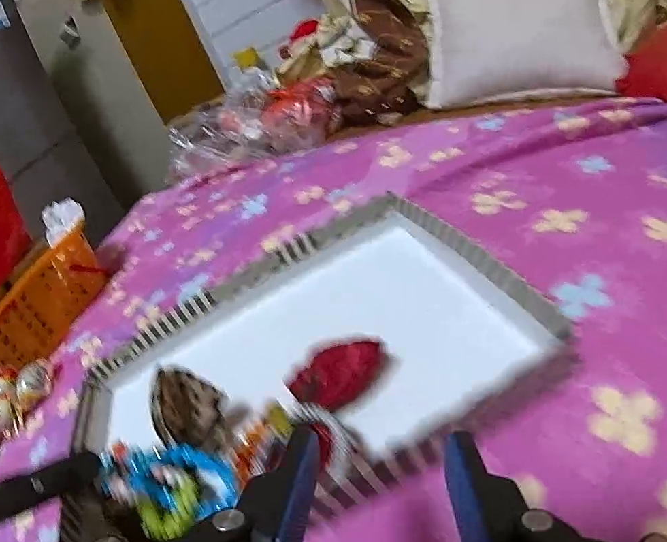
Q: Depth of the surface at (548, 329) from the viewer? Tell me briefly.
A: Approximately 19 centimeters.
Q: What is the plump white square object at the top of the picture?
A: A cushion or pillow
Q: Let me know the depth of the point @ (340, 372). Answer in a sentence.
A: Its depth is about 23 centimeters.
Q: Of the orange basket @ (35, 289) and the leopard-print hair bow @ (188, 406), is the latter farther from the camera?
A: no
Q: Tell me the distance from the viewpoint to the surface at (516, 38). Tell me briefly.
A: Depth: 66 centimeters.
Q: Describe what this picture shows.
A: A shallow striped box holding colourful accessories sits on a pink flowered cloth, with a gripper's jaws in front and an orange basket, plastic bags and a cushion around it.
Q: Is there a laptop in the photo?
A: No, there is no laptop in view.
